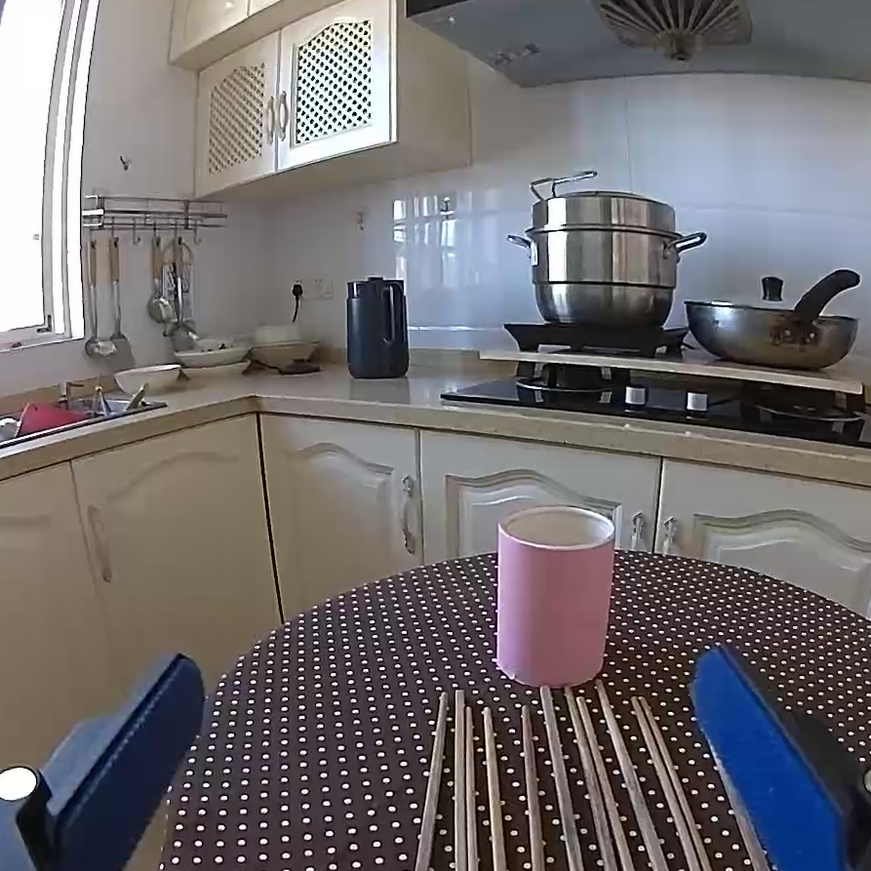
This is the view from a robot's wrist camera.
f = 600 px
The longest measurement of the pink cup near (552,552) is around 13.3 cm.
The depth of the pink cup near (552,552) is 37.7 cm.
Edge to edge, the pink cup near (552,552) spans 7.8 cm.
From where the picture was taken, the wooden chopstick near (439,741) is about 35.1 cm away.
